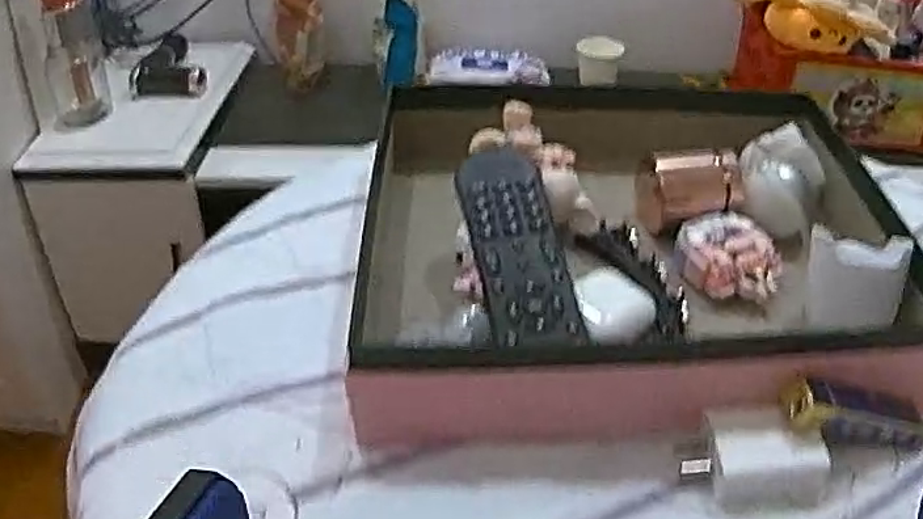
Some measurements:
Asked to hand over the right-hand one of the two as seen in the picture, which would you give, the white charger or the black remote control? the white charger
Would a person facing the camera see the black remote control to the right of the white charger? yes
